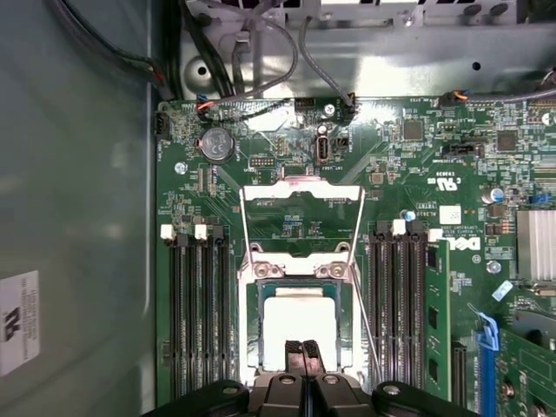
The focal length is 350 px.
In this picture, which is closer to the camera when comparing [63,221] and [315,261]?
[63,221]

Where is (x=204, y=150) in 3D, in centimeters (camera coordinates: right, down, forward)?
(-4.5, -3.9, 21.4)

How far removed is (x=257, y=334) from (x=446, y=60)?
0.717 ft

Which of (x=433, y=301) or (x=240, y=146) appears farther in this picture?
(x=240, y=146)

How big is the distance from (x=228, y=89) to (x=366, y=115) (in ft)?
0.304

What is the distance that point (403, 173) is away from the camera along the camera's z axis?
21.5 cm

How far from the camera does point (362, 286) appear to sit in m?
0.212

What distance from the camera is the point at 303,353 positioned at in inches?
5.38

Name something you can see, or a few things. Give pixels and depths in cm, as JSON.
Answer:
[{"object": "grey case wall", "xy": [79, 218], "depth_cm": 14.4}, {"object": "cpu cover", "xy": [301, 188], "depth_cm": 16.6}]

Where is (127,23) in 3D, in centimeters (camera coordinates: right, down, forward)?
(-8.2, -10.4, 18.6)

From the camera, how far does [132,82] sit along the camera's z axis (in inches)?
7.64

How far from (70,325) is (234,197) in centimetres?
11.3

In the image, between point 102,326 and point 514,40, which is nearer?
point 102,326

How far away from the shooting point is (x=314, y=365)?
0.127 metres

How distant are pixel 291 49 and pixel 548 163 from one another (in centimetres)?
17.9

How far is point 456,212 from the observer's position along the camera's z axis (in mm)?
213

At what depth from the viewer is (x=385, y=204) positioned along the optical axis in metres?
0.215

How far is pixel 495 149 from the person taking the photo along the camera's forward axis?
213 millimetres
